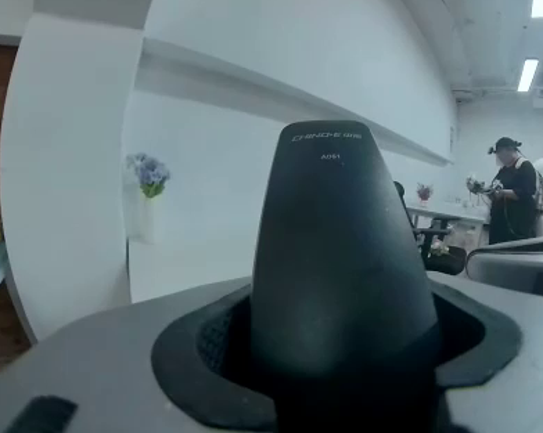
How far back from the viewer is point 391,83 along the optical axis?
1351 millimetres

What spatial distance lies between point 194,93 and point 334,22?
3.086 ft

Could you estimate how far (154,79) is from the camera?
0.74 metres

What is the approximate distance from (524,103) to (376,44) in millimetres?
4219

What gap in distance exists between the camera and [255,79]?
88.0cm

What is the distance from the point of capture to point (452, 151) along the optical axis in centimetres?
296.9

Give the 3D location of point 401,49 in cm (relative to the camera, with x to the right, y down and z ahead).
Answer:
(116.6, -162.5, 133.5)

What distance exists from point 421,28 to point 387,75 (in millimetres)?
1492

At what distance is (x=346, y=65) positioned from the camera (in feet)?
3.41

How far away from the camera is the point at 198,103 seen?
0.86m

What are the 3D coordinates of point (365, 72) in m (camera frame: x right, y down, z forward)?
(0.613, -1.022, 1.147)

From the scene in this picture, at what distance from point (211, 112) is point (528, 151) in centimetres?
523.9

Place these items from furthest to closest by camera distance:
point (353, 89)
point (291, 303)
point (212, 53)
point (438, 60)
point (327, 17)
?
point (438, 60), point (353, 89), point (327, 17), point (212, 53), point (291, 303)

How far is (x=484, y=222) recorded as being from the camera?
1254 millimetres

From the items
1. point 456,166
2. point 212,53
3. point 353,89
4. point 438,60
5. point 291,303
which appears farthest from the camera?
point 456,166

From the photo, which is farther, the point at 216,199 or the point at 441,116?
the point at 441,116

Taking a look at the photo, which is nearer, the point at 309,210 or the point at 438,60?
the point at 309,210

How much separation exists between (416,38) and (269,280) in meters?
3.00

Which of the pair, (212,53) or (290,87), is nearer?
(212,53)

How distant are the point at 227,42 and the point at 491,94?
518.8cm

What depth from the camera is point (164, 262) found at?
71.3 cm

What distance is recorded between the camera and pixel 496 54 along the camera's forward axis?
52.59 inches

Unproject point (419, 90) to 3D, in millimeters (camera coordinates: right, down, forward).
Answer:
(1621, -1424, 1681)
